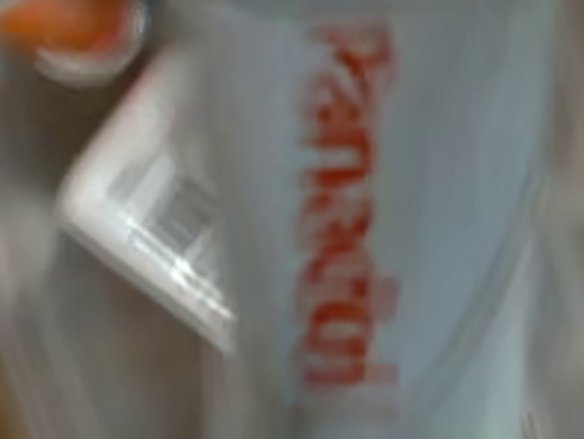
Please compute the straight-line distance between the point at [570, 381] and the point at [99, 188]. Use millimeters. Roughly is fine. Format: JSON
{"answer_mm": 159}
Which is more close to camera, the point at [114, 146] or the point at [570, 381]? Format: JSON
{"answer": "point at [114, 146]"}
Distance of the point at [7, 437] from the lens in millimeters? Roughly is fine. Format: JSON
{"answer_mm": 293}
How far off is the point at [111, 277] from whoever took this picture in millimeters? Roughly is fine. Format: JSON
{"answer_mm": 291}
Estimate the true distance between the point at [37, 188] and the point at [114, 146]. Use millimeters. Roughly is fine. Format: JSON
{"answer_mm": 44}
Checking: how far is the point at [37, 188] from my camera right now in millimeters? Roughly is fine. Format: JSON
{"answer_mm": 288}
